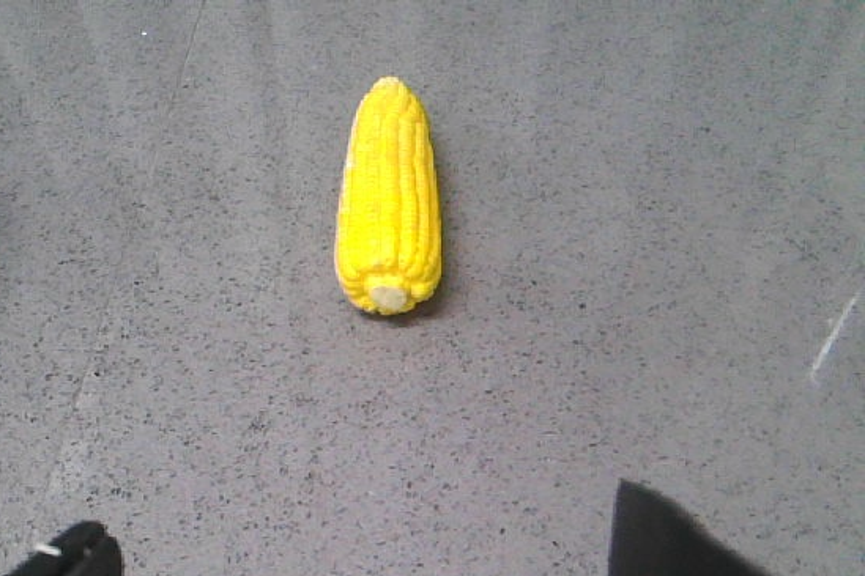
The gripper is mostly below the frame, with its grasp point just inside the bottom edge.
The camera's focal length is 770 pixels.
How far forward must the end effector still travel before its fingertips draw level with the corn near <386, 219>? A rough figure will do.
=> 26 centimeters
